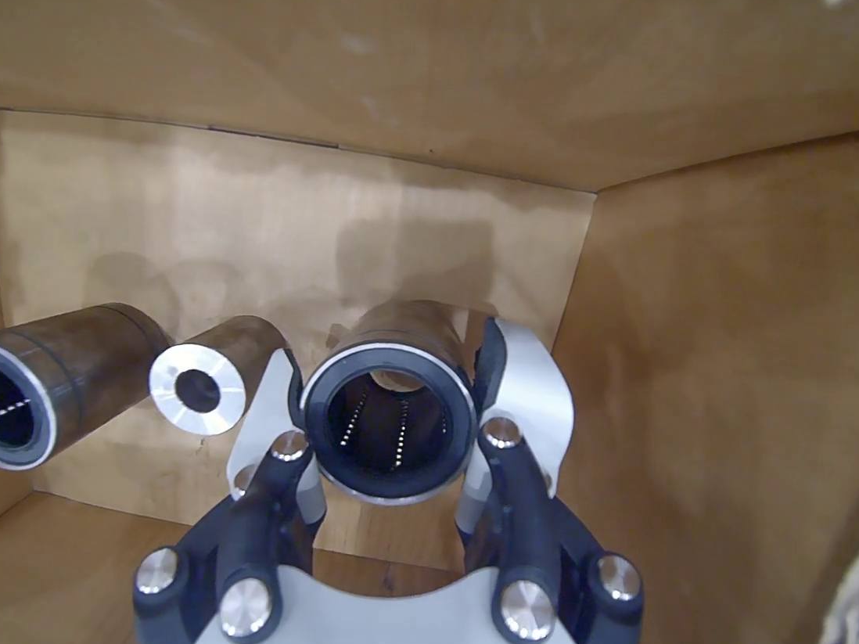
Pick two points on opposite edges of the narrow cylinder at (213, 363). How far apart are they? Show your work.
Actual size ≈ 5.4 cm
Endpoints: (175, 426), (243, 316)
Size in the image = sqrt((243 - 175)^2 + (426 - 316)^2) = 129 px
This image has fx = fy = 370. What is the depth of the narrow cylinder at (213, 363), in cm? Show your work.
Distance from the camera = focal length * actual size / size in the image = 370 * 5.4 / 129 = 15.5 cm
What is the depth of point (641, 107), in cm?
7.0
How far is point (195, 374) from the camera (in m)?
0.145
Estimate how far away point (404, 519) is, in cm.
21.1
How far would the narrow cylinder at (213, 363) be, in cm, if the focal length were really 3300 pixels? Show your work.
Distance from the camera = focal length * actual size / size in the image = 3300 * 5.4 / 129 = 138.1 cm
